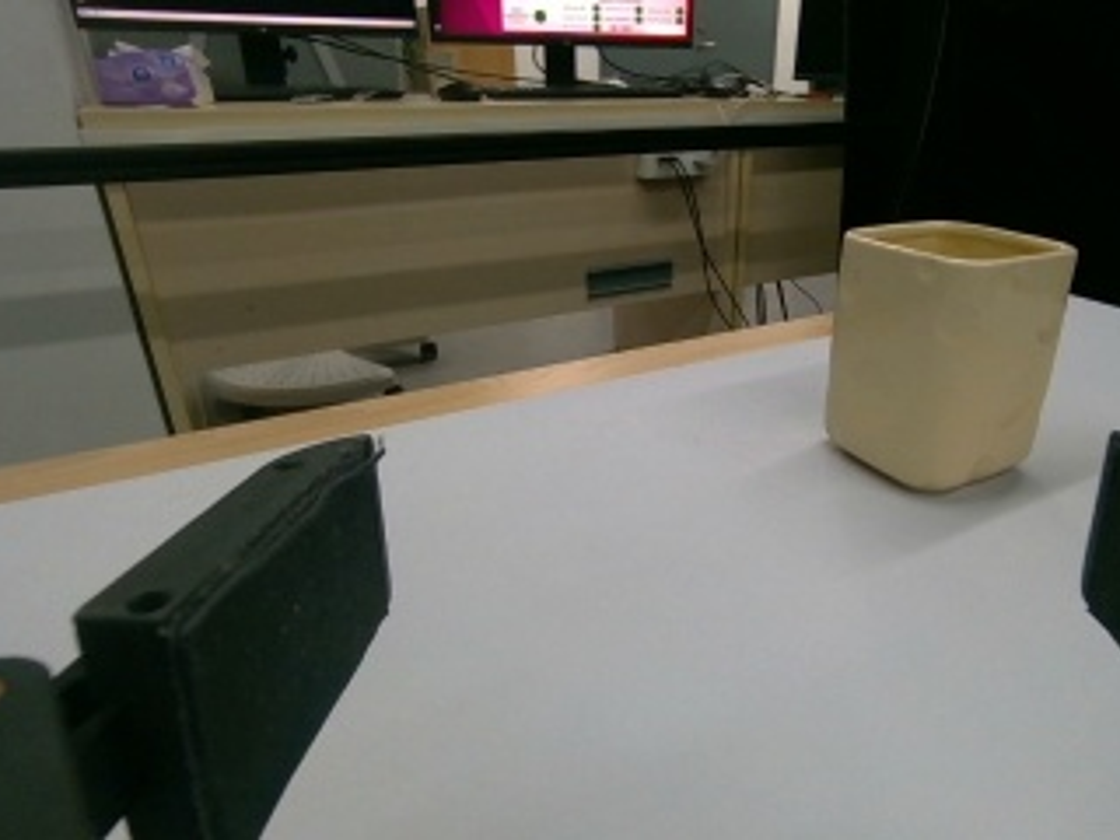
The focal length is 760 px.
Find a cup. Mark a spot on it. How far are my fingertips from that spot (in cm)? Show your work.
Where the fingertips would meet: pixel (717, 470), depth ≈ 11.4 cm
Cup: pixel (950, 351), depth ≈ 31.6 cm
Ahead = object depth - fingertip depth = 31.6 - 11.4 = 20.2 cm
Right of the fingertips ≈ 11.5 cm
Down from the fingertips ≈ -3.6 cm
Distance = √(ahead² + right² + down²) = √(20.2² + 11.5² + (-3.6)²) = 23.5 cm
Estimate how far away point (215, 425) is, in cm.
184.0
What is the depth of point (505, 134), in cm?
110.3
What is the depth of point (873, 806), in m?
0.203
